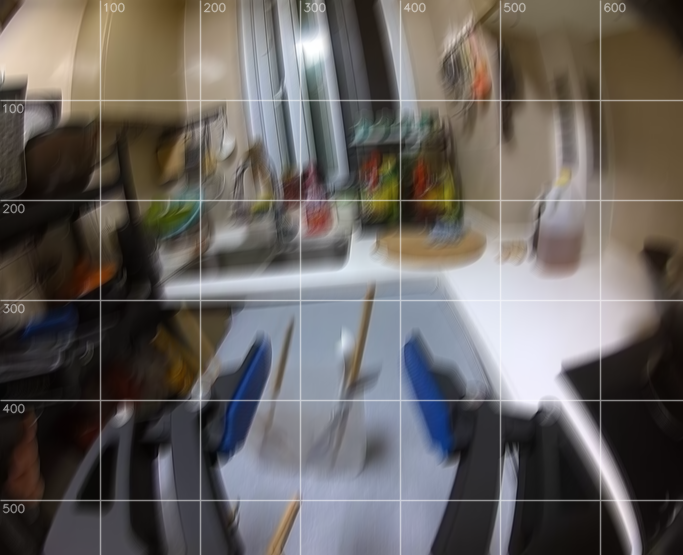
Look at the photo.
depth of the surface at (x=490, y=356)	36.0 centimetres
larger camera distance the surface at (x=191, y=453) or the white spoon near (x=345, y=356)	The white spoon near (x=345, y=356)
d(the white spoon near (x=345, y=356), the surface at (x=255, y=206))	89.0 centimetres
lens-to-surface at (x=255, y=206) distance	99.0 centimetres
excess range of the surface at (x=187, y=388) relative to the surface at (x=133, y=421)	75.9 centimetres
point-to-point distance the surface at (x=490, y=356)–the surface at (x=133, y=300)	95.3 centimetres
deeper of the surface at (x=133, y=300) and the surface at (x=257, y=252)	The surface at (x=257, y=252)
